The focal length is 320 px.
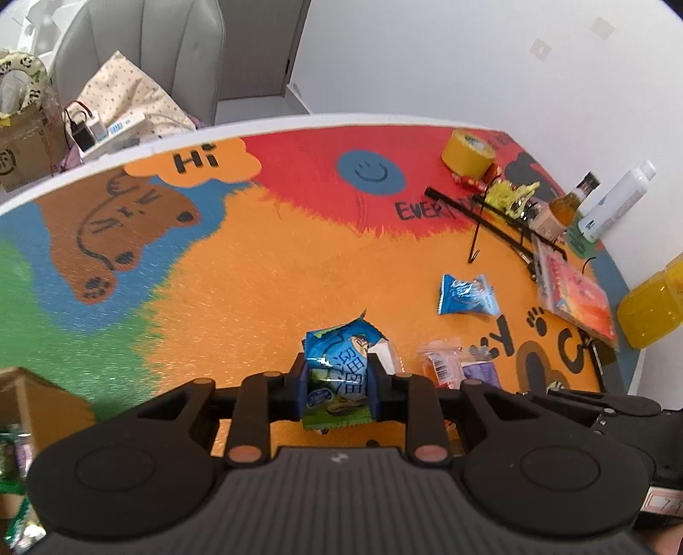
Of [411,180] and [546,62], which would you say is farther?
[546,62]

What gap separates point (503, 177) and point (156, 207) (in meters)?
0.57

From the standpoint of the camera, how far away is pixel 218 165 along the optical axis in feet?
1.10

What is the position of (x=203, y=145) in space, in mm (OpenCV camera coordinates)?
(-169, -177, 348)

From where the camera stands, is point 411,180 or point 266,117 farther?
point 266,117

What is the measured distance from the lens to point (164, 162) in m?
0.32

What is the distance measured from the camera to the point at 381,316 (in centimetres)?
29.2

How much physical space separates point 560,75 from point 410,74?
56.7 centimetres

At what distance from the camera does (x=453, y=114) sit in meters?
0.86

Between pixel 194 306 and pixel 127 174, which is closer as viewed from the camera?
pixel 194 306

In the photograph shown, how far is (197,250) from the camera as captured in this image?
27.4 centimetres

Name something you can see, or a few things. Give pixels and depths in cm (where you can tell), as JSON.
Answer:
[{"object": "flat clear bag", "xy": [572, 293]}, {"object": "yellow tape roll", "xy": [468, 154], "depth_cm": 43.0}, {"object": "bright cartoon-printed table mat", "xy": [265, 273], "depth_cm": 28.2}, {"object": "yellow container", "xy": [653, 303]}, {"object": "white bottle", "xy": [617, 203]}]

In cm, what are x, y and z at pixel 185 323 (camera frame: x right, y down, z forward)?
(-12.5, 3.0, 23.9)

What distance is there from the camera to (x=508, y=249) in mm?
404

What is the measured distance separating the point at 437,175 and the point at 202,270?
0.36 meters

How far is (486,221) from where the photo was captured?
1.297 feet

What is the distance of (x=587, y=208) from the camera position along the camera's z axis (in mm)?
583

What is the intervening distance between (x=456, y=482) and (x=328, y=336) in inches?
3.89
